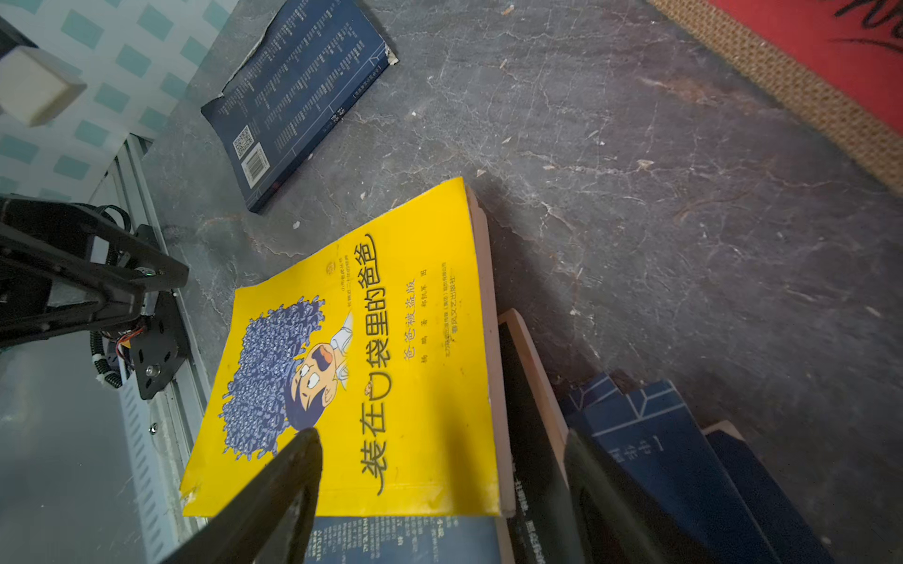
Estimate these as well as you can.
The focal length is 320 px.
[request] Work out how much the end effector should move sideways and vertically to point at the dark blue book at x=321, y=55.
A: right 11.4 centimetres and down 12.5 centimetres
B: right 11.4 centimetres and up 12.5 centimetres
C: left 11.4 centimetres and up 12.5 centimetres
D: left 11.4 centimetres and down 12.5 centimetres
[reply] C
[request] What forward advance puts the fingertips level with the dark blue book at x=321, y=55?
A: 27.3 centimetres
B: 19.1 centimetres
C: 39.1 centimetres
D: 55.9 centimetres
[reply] A
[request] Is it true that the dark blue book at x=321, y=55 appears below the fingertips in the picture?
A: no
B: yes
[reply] A
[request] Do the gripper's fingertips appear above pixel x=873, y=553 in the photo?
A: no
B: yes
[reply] B
